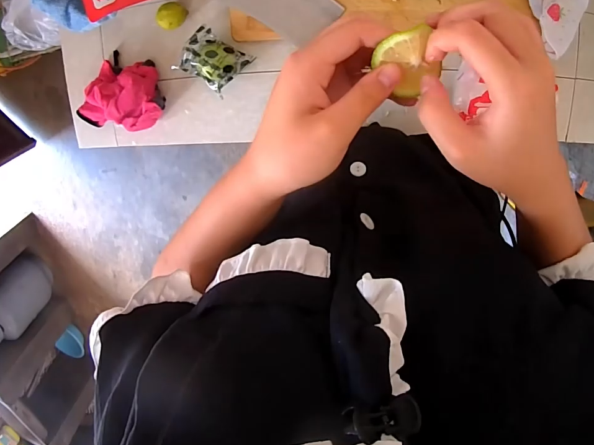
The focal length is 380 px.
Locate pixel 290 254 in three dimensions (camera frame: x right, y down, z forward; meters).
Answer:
(-0.004, 0.021, 0.254)

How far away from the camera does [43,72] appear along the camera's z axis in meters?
1.452

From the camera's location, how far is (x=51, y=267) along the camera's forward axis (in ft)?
6.841

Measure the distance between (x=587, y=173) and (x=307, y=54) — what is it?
90.4 cm

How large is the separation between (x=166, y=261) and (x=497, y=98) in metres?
0.290

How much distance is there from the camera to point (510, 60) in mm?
152

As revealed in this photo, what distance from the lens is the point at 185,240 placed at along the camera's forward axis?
311 mm

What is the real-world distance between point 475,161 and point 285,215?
170mm

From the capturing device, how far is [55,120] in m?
1.607

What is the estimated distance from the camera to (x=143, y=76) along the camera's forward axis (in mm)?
531

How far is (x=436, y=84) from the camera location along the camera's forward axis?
19.6 centimetres

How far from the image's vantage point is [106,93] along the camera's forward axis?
1.728ft

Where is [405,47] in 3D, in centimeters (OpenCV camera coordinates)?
(6.0, -9.8, 19.1)

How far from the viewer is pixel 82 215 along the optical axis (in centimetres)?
185.6

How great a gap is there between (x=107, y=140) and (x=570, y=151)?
3.590ft

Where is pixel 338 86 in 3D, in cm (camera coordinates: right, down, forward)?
(2.6, -8.7, 23.2)
